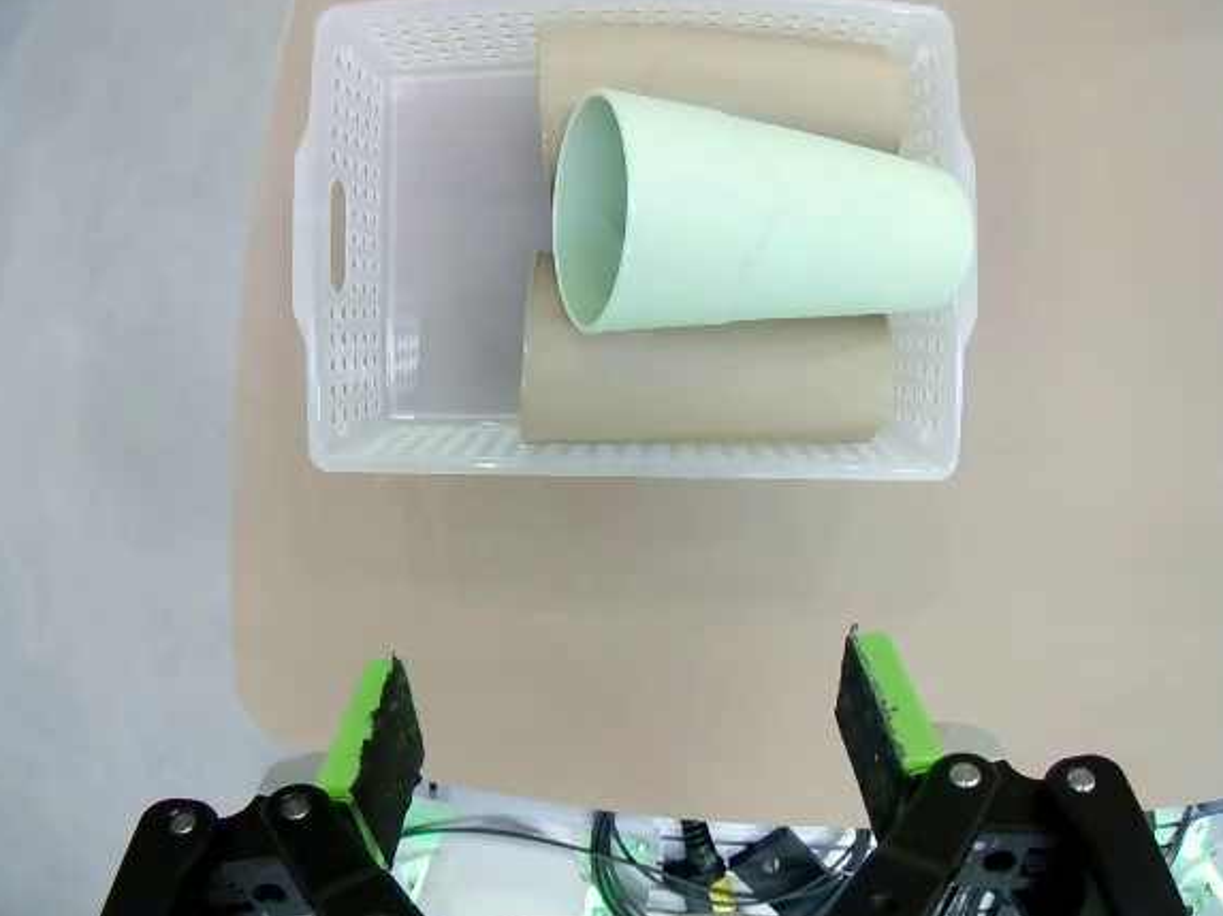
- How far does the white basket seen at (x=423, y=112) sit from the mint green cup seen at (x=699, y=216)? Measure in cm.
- Approximately 20.2 cm.
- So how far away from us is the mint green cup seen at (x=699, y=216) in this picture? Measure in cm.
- Approximately 25.4 cm.
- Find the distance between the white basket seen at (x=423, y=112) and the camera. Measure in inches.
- Approximately 14.9 in.
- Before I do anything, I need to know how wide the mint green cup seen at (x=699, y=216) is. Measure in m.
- Approximately 0.074 m.
